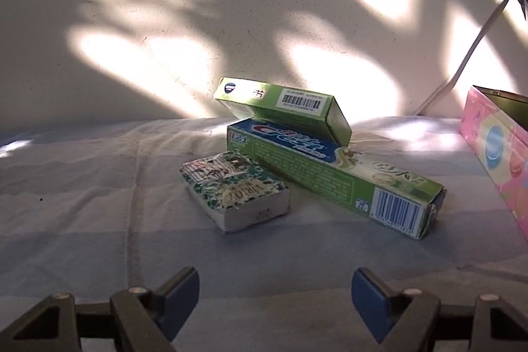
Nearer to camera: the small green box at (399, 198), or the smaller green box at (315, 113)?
small green box
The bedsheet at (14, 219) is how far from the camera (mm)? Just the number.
233
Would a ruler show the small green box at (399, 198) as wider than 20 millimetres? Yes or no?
Yes
